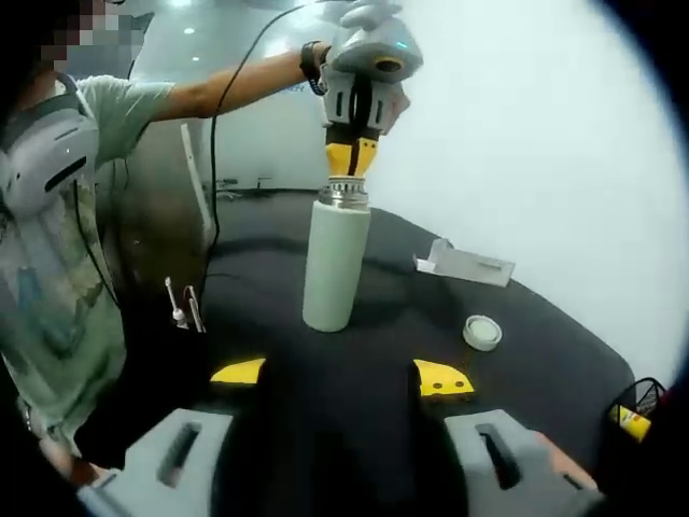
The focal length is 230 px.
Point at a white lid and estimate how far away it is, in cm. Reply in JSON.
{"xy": [481, 333], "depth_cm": 26.5}
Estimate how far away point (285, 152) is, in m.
0.95
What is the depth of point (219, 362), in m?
0.19
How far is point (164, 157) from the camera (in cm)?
68.3
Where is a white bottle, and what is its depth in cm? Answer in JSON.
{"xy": [340, 215], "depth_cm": 21.2}
